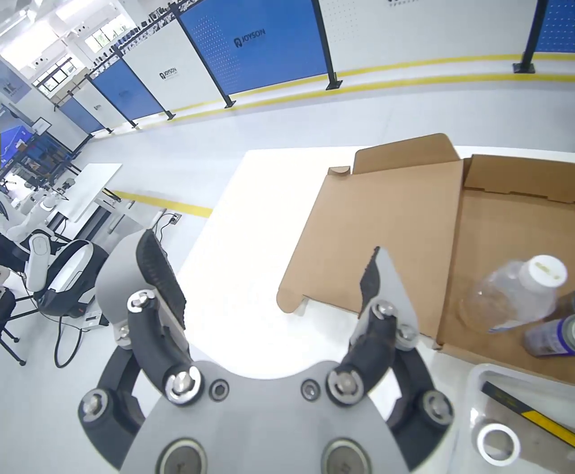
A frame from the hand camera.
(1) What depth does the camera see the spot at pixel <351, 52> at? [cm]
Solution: 182.6 cm
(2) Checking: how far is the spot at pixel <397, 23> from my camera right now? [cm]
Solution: 149.6 cm
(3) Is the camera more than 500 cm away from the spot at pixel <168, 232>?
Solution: no
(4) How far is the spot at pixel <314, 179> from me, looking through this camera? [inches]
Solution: 21.7 in
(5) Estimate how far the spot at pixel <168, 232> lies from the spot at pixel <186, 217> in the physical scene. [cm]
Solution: 22.8 cm
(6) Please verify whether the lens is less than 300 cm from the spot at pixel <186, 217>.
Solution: yes
